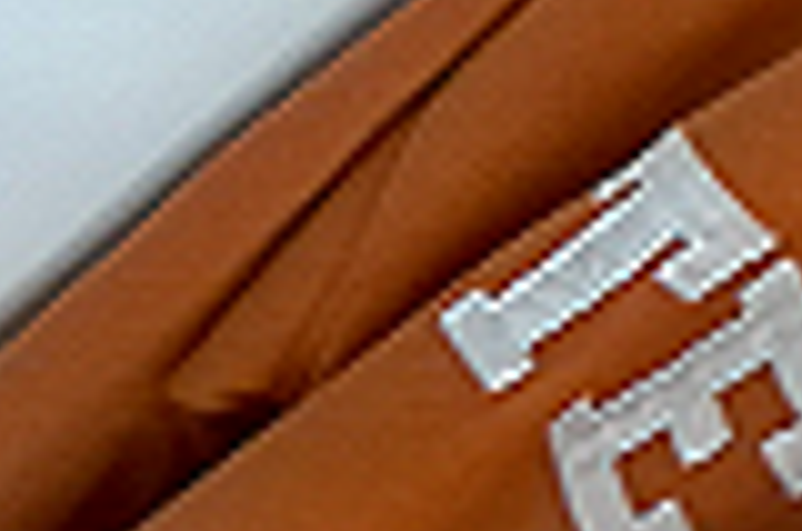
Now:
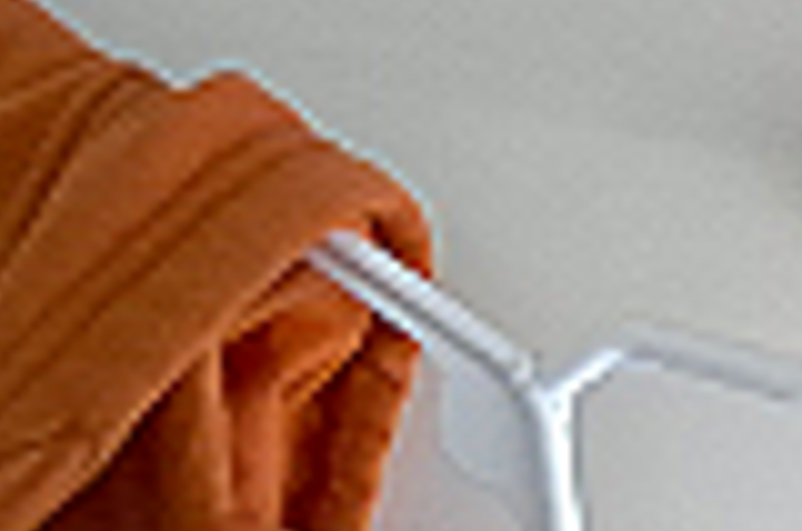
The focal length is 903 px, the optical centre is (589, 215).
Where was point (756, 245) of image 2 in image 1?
out of view
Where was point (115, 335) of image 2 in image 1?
out of view
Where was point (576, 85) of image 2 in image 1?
out of view
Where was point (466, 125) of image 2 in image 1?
out of view
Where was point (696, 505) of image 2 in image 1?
out of view
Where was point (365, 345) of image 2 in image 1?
out of view
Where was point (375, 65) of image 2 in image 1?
out of view
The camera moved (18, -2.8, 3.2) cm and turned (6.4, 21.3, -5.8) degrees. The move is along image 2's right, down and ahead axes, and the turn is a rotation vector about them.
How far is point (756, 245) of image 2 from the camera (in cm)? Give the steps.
In image 1: out of view, so can't triangulate
Depth by eye ≈ 26.1 cm
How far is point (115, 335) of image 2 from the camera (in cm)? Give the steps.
In image 1: out of view, so can't triangulate
Depth by eye ≈ 16.4 cm
